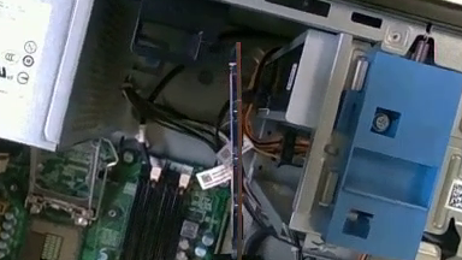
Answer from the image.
**How wide must the gripper open to fit around the blue drive bracket? Answer in a sentence.**
To fit around the blue drive bracket, the fingers should spread 4.0 centimetres.

**Depth estimate for the blue drive bracket, please. Answer in a sentence.**
The distance between the lens and the blue drive bracket is 19.5 centimetres.

